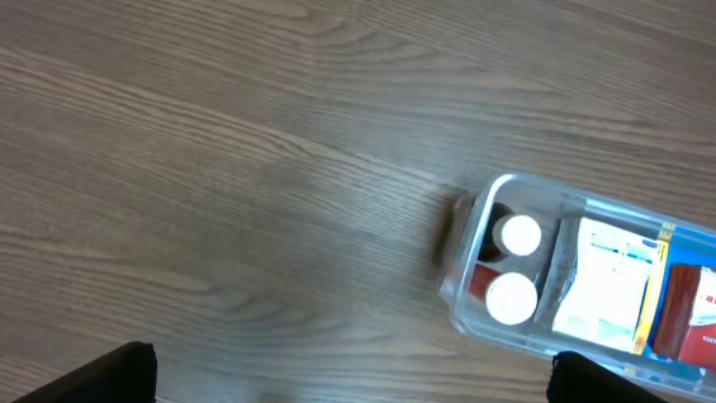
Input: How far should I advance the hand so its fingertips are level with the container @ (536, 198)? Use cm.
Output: 31.6 cm.
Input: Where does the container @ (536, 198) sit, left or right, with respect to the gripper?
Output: Right.
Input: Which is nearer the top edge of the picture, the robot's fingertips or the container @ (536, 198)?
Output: The container @ (536, 198).
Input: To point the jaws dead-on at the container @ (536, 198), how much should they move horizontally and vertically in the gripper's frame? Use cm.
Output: Right by 18.8 cm, down by 9.2 cm.
